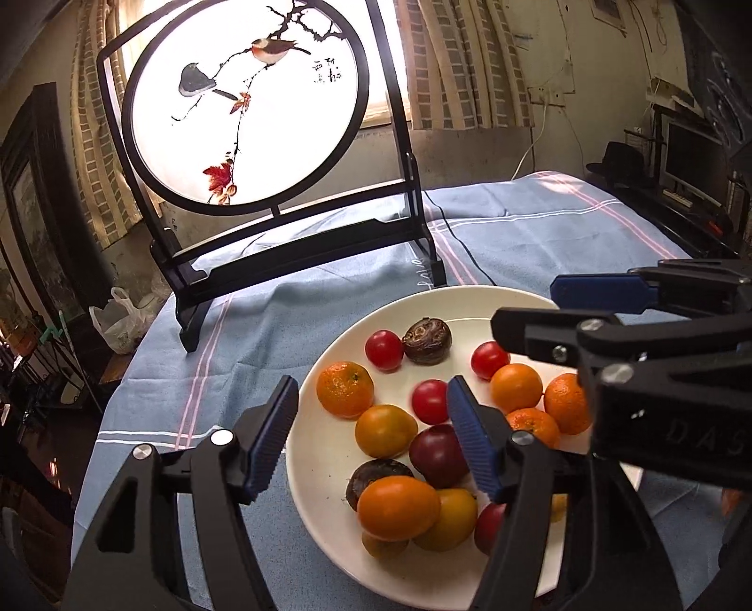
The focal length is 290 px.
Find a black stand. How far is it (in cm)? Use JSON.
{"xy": [194, 287], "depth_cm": 36.3}
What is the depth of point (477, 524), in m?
0.115
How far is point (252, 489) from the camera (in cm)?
6.3
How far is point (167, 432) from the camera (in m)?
0.226
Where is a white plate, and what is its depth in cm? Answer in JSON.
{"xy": [322, 455], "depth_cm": 18.1}
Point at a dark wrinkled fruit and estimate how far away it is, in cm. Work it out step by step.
Pixel: (426, 342)
Edge pixels: (402, 341), (451, 341)
Size in the image = 451 − 402 = 49 px
Actual size ≈ 4.1 cm
Depth = focal length × actual size / size in the image = 290 × 4.1 / 49 = 24.3 cm
